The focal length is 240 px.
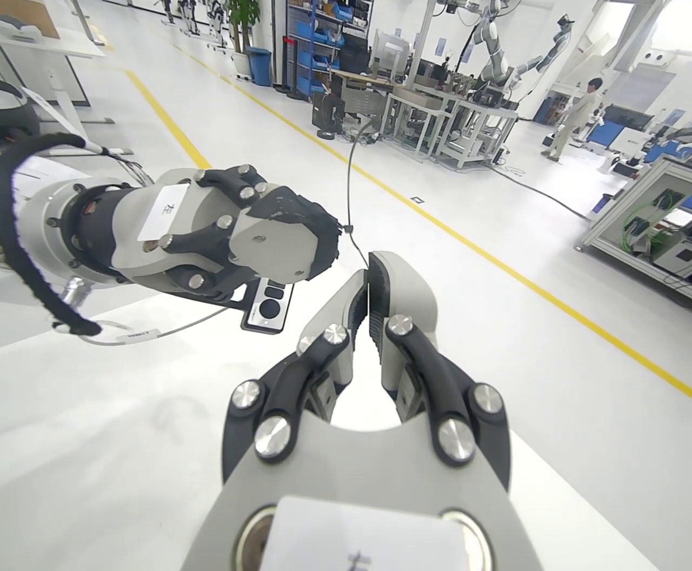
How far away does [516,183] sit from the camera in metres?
3.74

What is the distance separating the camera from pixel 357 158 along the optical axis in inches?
121.39

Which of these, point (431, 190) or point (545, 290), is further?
point (431, 190)

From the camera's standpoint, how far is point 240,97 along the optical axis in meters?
3.85

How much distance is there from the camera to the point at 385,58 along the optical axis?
11.471 feet

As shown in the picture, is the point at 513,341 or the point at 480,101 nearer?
the point at 513,341

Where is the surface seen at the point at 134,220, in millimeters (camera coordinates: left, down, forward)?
(132, -26, 137)

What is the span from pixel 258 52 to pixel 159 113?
262.3 cm

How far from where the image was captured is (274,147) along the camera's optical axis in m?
2.81

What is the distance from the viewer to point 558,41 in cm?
311.2

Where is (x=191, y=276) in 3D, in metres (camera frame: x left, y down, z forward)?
(0.093, 0.005, 0.127)

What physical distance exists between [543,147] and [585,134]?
4.154 feet

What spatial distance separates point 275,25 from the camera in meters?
4.06

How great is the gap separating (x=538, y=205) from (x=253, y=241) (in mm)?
3994

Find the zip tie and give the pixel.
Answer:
(349, 228)

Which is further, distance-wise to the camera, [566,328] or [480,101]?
[480,101]

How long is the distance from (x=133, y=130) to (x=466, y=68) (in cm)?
452.8

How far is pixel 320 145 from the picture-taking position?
10.439ft
